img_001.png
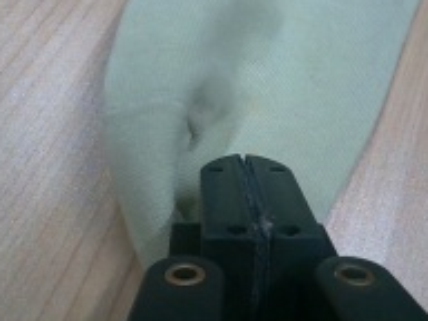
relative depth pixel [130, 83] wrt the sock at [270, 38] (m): -0.035
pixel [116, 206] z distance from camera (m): 0.105
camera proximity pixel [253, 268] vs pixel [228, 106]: pixel [253, 268]
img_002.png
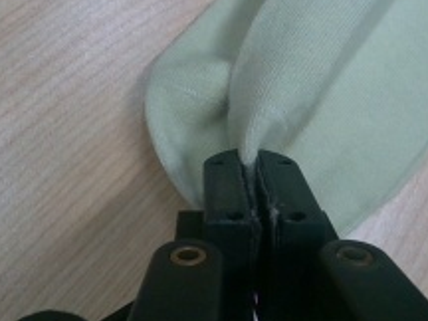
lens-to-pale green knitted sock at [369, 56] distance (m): 0.124
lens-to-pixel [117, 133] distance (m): 0.114
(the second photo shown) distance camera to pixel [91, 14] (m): 0.120
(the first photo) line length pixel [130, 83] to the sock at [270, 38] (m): 0.052
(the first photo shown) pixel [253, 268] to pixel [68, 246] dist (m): 0.048
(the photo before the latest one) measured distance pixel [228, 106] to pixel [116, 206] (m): 0.034
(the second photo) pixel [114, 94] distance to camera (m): 0.116
